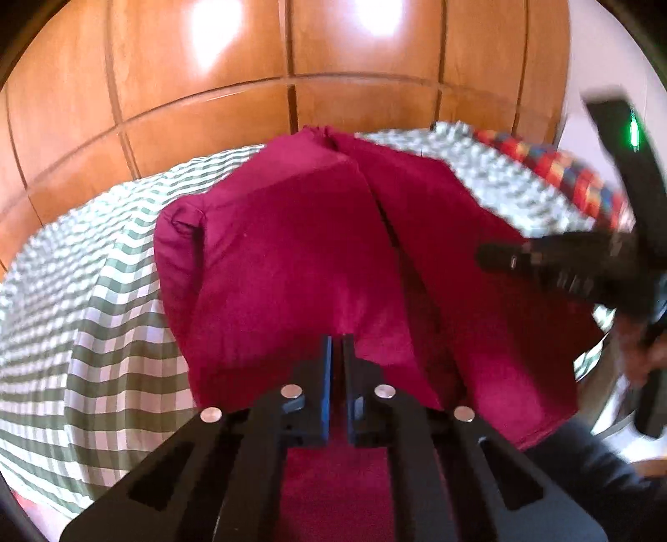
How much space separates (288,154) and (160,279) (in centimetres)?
25.8

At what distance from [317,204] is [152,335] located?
0.657 feet

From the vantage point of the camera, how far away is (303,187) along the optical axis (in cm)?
27.7

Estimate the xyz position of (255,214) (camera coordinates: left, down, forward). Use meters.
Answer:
(0.075, -0.068, 0.244)

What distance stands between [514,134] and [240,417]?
110.2 centimetres

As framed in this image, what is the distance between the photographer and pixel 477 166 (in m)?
0.42

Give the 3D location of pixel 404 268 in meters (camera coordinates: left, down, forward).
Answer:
(-0.061, -0.013, 0.211)

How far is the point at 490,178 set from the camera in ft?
1.30

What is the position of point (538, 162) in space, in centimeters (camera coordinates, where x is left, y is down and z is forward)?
(-47.1, -27.4, 39.6)

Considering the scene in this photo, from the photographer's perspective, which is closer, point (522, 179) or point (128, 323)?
point (128, 323)

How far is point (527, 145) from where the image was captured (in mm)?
440

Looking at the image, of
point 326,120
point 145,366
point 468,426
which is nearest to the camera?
point 468,426

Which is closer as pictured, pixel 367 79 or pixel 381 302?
pixel 381 302

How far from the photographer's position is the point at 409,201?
255mm

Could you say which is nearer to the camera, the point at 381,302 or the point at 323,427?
the point at 323,427

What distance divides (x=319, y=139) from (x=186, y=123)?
30.5 centimetres

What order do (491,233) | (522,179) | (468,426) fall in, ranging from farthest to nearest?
(522,179) → (491,233) → (468,426)

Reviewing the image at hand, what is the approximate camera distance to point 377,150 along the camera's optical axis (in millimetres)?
348

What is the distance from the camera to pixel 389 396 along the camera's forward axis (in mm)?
75

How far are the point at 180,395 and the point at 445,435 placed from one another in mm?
165

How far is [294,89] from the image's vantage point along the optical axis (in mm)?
443

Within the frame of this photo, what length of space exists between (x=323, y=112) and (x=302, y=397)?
604mm

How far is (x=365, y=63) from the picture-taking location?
43.0cm
